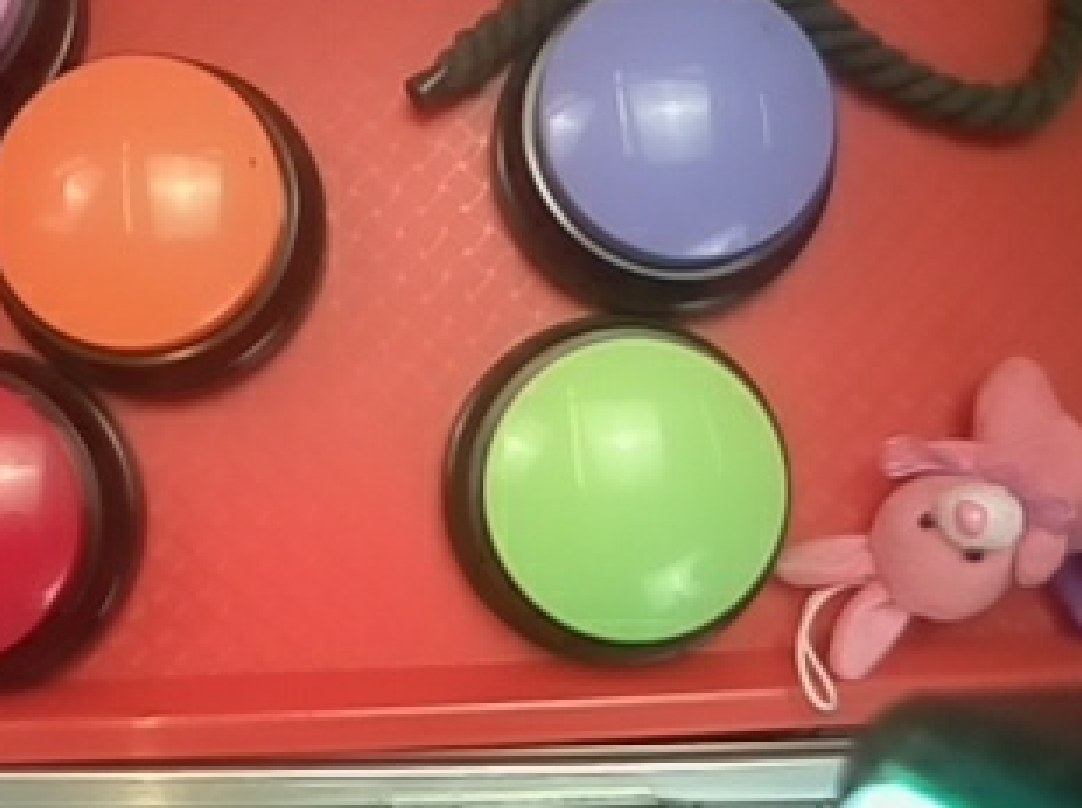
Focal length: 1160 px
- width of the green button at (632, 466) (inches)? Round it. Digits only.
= 3
